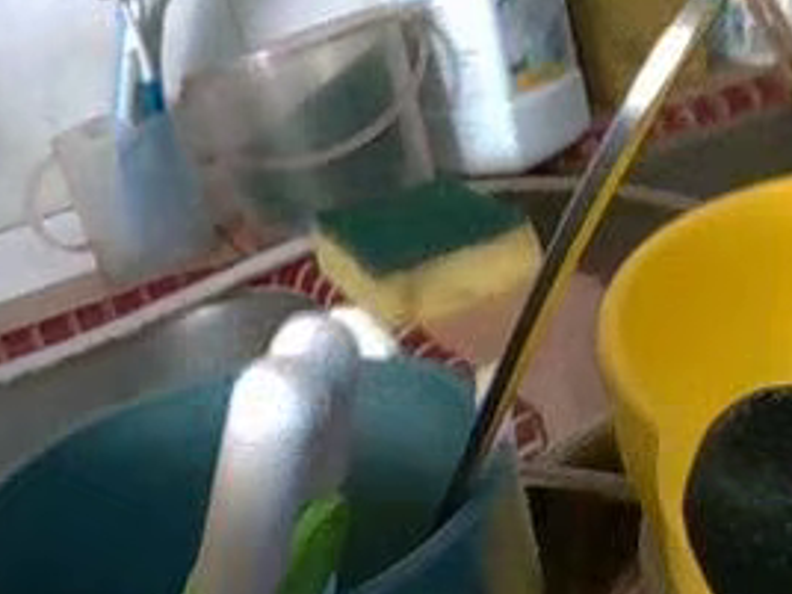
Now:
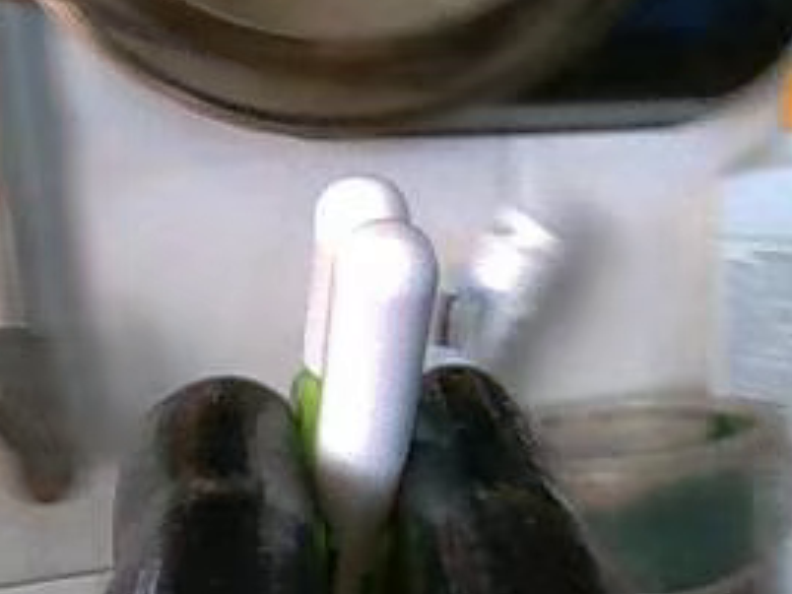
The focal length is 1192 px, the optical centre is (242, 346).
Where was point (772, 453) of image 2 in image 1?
[426, 40]
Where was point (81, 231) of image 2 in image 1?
out of view
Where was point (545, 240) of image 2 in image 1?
out of view
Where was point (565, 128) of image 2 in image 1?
out of view
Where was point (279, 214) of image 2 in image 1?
out of view
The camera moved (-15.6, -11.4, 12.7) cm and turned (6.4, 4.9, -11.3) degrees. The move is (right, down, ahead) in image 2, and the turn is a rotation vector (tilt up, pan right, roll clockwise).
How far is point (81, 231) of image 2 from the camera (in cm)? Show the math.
In image 1: out of view, so can't triangulate
Estimated depth ≈ 47.0 cm
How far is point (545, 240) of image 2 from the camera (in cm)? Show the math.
In image 1: out of view, so can't triangulate
Estimated depth ≈ 43.5 cm
